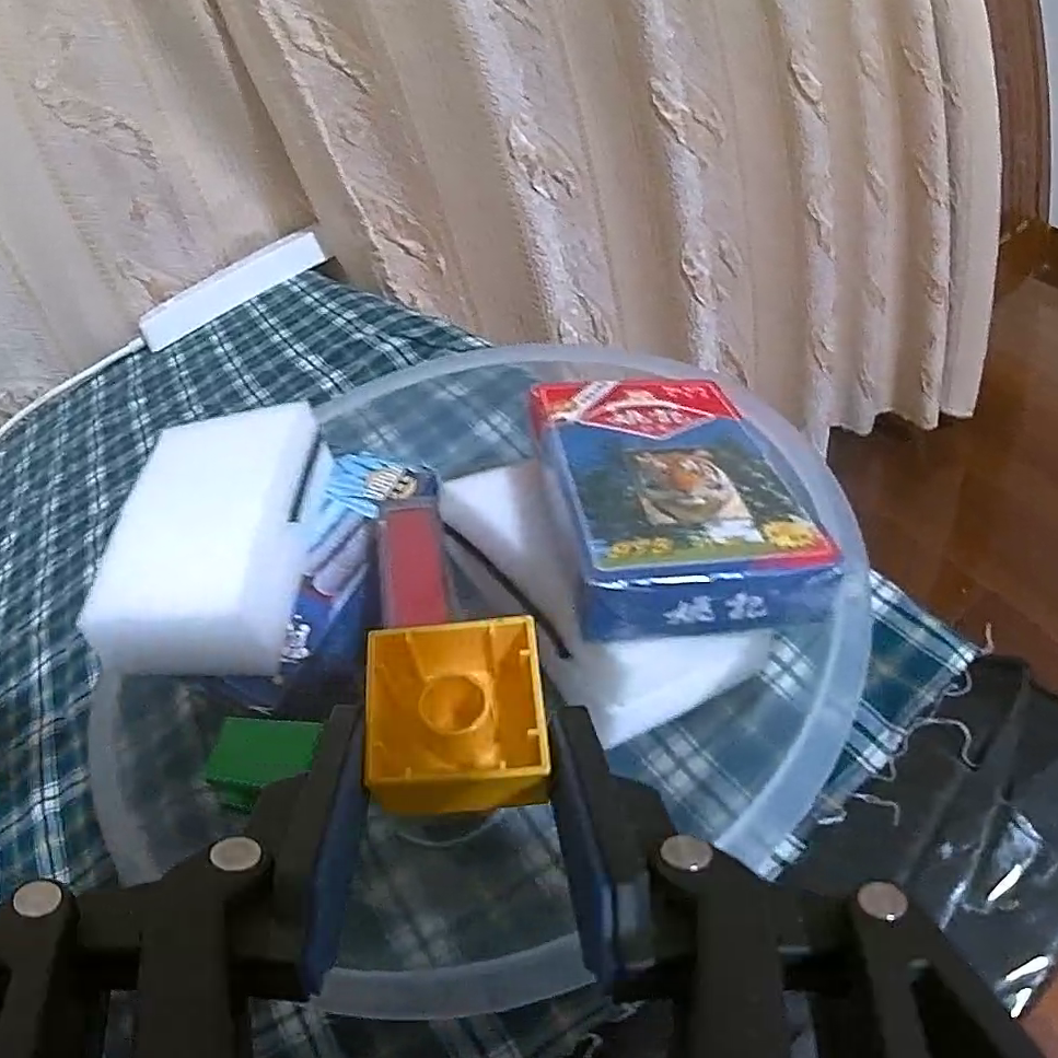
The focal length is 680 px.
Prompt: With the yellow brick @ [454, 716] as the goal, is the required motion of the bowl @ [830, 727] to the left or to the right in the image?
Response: Left

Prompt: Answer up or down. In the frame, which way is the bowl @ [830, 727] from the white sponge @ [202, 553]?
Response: Down

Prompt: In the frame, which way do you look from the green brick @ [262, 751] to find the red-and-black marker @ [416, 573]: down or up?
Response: Up

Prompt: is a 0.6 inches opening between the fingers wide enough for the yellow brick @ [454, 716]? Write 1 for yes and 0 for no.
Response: 0

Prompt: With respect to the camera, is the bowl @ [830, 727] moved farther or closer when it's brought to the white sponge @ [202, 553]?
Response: Farther

